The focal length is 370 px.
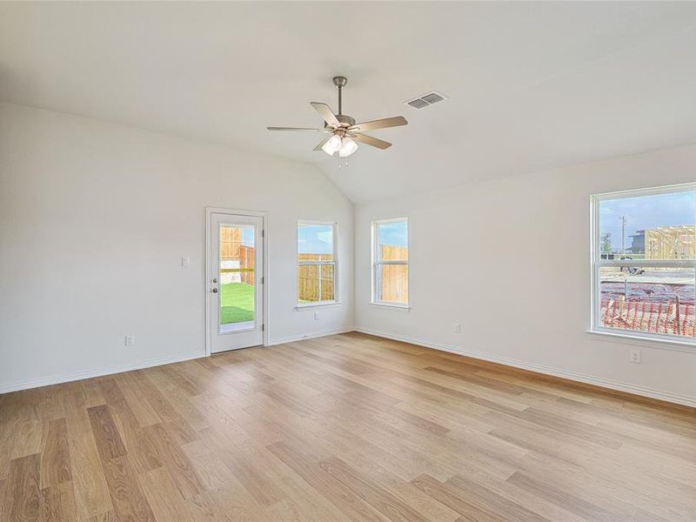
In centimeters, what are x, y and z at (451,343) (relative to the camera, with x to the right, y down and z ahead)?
(152, 120, 538)

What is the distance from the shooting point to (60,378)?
4.17 meters

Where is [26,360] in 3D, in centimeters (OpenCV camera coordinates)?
(-340, 105, 400)

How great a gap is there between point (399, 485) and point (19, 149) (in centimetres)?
486

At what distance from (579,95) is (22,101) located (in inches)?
214

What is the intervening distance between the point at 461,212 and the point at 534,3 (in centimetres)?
318

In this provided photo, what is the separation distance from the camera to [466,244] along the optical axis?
5.19 meters

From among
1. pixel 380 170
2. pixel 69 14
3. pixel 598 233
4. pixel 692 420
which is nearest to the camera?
pixel 69 14

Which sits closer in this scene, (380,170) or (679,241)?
(679,241)

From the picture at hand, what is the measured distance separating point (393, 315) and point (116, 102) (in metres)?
4.71

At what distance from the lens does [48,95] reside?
12.2ft

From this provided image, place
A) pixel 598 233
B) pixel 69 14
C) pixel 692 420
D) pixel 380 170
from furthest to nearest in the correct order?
pixel 380 170
pixel 598 233
pixel 692 420
pixel 69 14

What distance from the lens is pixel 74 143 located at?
14.0 ft

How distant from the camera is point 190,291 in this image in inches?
199

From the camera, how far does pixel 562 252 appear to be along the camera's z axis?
425cm

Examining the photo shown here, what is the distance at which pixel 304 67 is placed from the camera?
304 centimetres

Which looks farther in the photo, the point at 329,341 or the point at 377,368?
the point at 329,341

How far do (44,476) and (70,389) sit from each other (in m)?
1.85

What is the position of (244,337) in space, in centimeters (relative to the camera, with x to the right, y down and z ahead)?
(-154, 115, 558)

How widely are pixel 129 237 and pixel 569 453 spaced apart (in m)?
4.99

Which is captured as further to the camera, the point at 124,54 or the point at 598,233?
the point at 598,233

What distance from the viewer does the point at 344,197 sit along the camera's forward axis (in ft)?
22.3

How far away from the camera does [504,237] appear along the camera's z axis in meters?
4.78
